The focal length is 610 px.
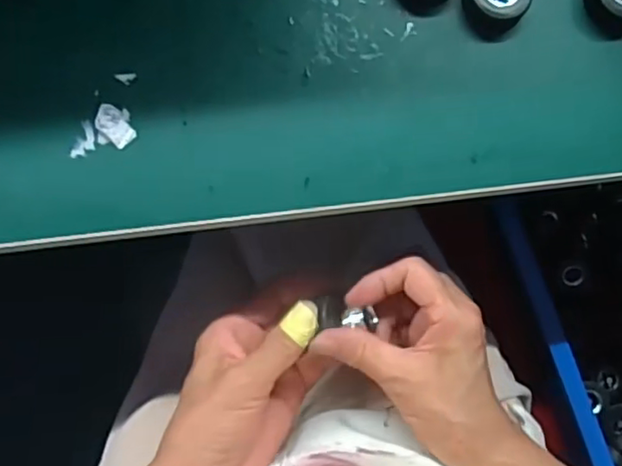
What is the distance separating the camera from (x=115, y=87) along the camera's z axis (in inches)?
12.90

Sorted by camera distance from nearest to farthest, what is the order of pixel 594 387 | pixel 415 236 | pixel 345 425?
1. pixel 345 425
2. pixel 415 236
3. pixel 594 387

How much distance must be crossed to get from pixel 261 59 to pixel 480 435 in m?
0.244

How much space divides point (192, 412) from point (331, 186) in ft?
0.485

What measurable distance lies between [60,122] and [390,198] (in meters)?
0.171

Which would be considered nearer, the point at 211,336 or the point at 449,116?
the point at 449,116

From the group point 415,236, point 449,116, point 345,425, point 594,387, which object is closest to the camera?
point 449,116

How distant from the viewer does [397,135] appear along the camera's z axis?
32.7cm

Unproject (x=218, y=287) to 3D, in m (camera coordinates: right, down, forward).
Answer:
(-0.071, 0.043, 0.506)

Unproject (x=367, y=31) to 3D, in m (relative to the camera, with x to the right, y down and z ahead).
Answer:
(0.032, -0.113, 0.334)

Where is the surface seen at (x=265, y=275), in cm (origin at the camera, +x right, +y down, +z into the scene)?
(-3.3, 3.3, 48.9)

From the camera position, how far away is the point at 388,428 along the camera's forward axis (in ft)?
1.281

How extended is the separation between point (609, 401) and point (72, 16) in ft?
1.769

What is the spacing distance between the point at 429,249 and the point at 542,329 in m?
0.122

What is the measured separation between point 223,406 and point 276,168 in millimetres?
135

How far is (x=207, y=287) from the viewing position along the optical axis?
0.508 metres

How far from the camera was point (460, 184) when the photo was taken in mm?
328

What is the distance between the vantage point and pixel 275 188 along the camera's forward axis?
32.4 centimetres

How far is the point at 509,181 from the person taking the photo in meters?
0.325

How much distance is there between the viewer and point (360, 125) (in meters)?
0.329

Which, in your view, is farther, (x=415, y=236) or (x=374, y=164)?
(x=415, y=236)

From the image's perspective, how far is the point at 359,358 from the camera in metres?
0.362

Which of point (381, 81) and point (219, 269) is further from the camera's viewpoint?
point (219, 269)
